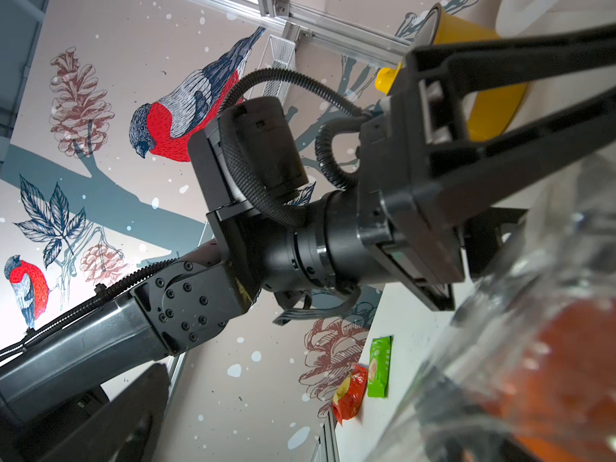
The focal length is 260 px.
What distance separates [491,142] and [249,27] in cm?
67.8

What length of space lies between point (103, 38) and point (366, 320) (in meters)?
0.873

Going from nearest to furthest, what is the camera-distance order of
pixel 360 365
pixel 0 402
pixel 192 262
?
1. pixel 192 262
2. pixel 0 402
3. pixel 360 365

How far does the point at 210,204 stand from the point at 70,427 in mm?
254

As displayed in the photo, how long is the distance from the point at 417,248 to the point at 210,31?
70.3cm

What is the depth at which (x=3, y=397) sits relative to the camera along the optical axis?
0.619ft

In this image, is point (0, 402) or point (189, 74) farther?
point (189, 74)

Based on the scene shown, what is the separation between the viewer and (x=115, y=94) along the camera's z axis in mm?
585

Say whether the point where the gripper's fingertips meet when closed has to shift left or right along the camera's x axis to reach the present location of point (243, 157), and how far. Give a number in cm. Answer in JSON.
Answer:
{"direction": "left", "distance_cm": 3.3}

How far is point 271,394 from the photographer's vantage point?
0.605 m

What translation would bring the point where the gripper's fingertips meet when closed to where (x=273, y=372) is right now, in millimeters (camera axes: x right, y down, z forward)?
(-77, 258, 508)

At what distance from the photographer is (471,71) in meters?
0.096

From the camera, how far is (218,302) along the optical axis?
163 mm

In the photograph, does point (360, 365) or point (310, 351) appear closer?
point (360, 365)

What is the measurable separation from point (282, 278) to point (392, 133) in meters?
0.113

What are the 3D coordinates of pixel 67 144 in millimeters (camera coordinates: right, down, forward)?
(-586, -197, 588)

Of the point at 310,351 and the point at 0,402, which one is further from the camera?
the point at 310,351

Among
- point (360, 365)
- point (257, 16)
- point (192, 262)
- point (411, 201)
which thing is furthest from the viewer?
point (257, 16)

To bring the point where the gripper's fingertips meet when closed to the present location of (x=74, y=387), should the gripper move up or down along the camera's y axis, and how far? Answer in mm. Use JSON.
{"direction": "down", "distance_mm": 63}

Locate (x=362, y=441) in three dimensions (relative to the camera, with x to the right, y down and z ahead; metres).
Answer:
(0.082, 0.301, 0.407)

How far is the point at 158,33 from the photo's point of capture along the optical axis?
1.904 ft

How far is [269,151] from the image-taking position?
15.9 centimetres

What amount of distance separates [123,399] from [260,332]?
562 mm

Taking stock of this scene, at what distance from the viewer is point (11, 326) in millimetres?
593

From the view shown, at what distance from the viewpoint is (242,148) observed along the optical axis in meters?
0.154

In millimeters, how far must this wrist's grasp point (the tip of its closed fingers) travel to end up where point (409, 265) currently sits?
63

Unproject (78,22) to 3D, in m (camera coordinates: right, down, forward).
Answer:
(-0.548, -0.463, 0.575)
